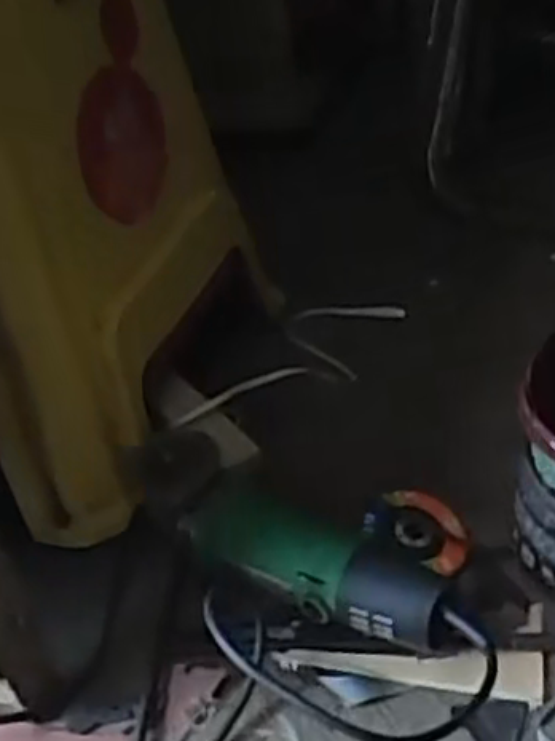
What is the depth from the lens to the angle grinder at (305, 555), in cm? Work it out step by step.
Opposite edges: (128, 452), (443, 634)
Real size across the line of sight ≈ 26.1 cm
Size in the image = √((443 - 128)² + (634 - 452)²) = 364 px
Focal length ≈ 1040 px
Depth = focal length × real size / size in the image = 1040 × 26.1 / 364 = 74.6 cm
